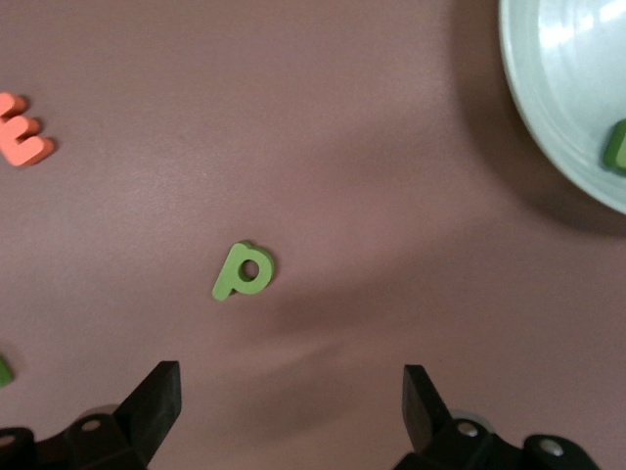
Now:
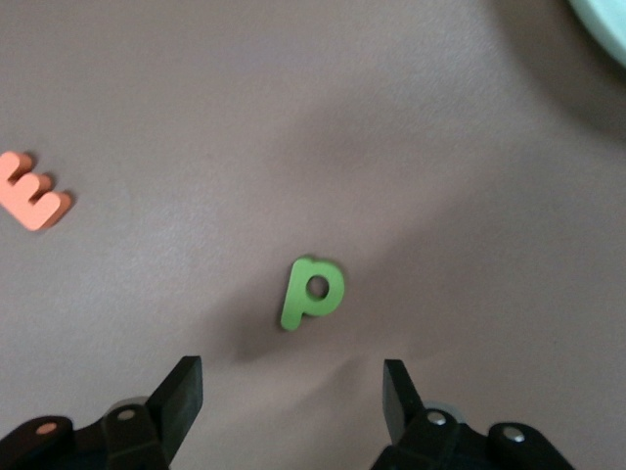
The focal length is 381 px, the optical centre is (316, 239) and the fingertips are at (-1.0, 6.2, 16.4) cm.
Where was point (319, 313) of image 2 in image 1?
[246, 292]
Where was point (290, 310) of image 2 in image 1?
[221, 284]
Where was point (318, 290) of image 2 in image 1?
[249, 272]
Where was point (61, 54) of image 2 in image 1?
[69, 17]
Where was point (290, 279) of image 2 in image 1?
[227, 258]
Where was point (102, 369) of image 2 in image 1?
[53, 297]
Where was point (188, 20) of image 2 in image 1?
[187, 14]
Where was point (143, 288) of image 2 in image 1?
[102, 236]
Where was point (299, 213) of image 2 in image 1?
[248, 204]
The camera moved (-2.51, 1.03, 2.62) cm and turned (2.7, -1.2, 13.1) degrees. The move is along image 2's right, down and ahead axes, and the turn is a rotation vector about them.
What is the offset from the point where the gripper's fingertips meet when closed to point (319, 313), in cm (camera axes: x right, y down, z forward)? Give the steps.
Match in image 1: (246, 292)
Lens distortion: small
With the camera's turn undone = (246, 292) rotated by (-2.7, 1.2, -13.1) degrees = (270, 324)
Parallax in x = 270 - 319 = -49 px
Pixels from centre = 270 - 316 = -46 px
Depth = (focal length · move right - pixels from centre · move ahead) / parallax = (381 · (-2.51) - (-46) · 2.62) / (-49) = (-956.31 - (-120.52)) / (-49) = -835.79 / (-49) = 17.1 cm
Right of the camera = (x - centre x) · depth / focal length = (319 - 316) · 17.1 / 381 = 0.1 cm
Down from the camera = (y - centre y) · depth / focal length = (313 - 239) · 17.1 / 381 = 3.3 cm
Offset = (right, down, depth) - fingertips = (0.1, 3.3, 17.1) - (-1.0, 6.2, 16.4) = (1.1, -2.9, 0.7) cm
Between the fingers? no
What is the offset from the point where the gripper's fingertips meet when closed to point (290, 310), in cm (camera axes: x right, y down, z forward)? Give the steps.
Match in image 1: (221, 284)
Lens distortion: small
With the camera's turn undone = (221, 284) rotated by (-2.7, 1.2, -13.1) degrees = (243, 322)
Parallax in x = 243 - 290 = -47 px
Pixels from centre = 243 - 316 = -73 px
Depth = (focal length · move right - pixels from centre · move ahead) / parallax = (381 · (-2.51) - (-73) · 2.62) / (-47) = (-956.31 - (-191.26)) / (-47) = -765.05 / (-47) = 16.3 cm
Right of the camera = (x - centre x) · depth / focal length = (290 - 316) · 16.3 / 381 = -1.1 cm
Down from the camera = (y - centre y) · depth / focal length = (310 - 239) · 16.3 / 381 = 3.0 cm
Offset = (right, down, depth) - fingertips = (-1.1, 3.0, 16.3) - (-1.0, 6.2, 16.4) = (-0.1, -3.2, -0.1) cm
Between the fingers? no
